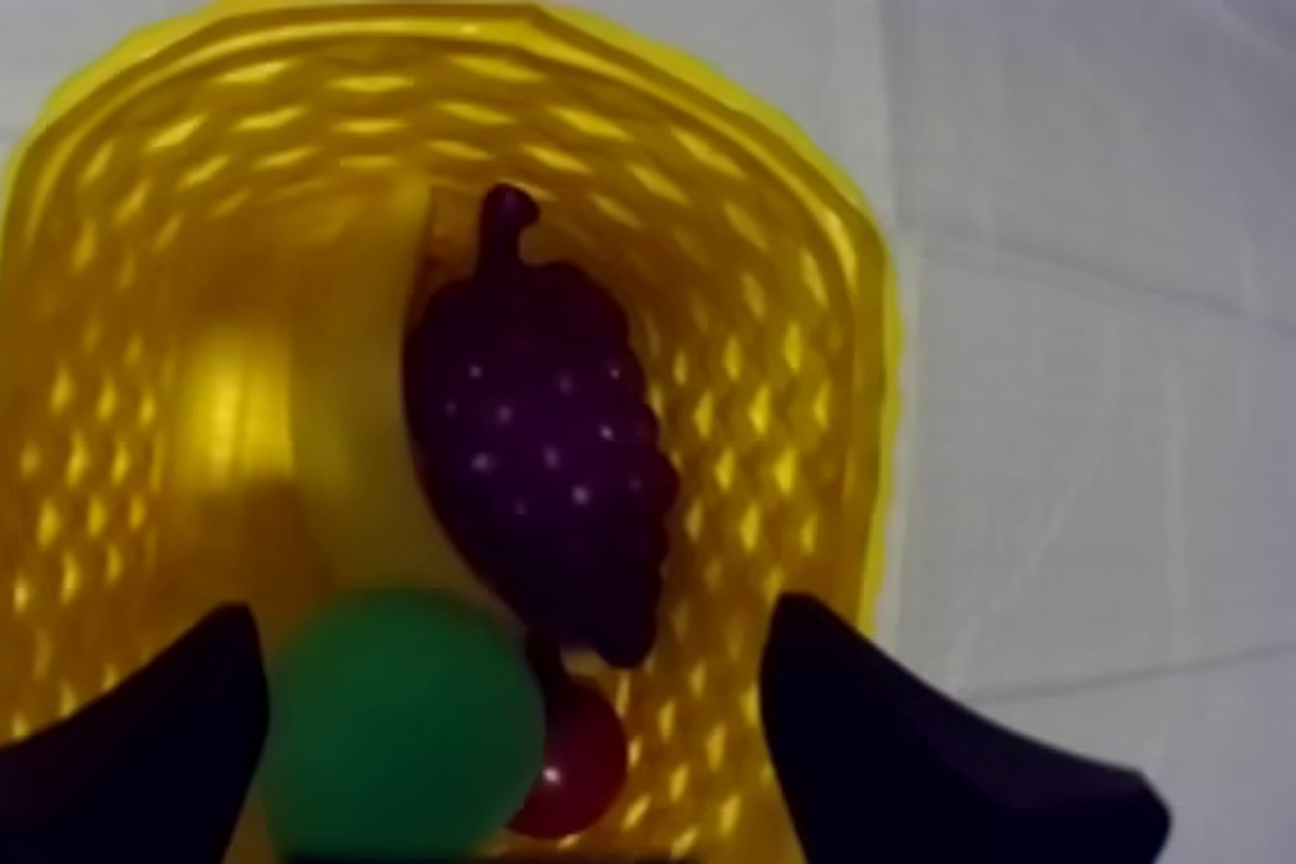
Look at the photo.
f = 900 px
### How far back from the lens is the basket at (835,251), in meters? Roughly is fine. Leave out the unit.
0.19

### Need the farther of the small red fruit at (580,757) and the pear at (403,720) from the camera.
small red fruit

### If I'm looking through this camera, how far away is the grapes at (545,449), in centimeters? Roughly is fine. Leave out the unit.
22

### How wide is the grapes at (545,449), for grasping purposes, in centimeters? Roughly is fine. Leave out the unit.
6

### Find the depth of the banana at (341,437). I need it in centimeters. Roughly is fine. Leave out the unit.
22

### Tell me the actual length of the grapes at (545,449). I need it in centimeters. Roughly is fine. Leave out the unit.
11

